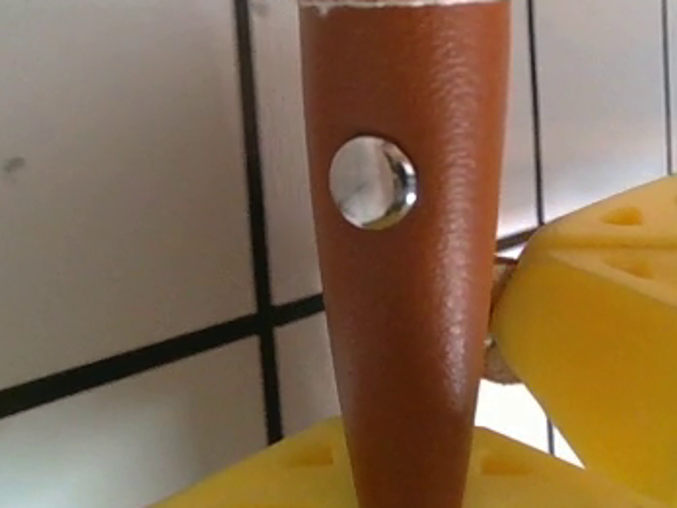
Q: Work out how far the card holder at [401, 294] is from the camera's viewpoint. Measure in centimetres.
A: 5.3 centimetres
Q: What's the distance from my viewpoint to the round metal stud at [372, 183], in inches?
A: 2.0 inches
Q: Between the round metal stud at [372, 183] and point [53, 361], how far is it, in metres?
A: 0.077 metres
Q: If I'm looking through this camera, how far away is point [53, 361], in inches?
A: 4.4 inches
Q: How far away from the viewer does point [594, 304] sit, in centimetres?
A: 9.5 centimetres
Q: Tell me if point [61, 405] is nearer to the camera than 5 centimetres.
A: no
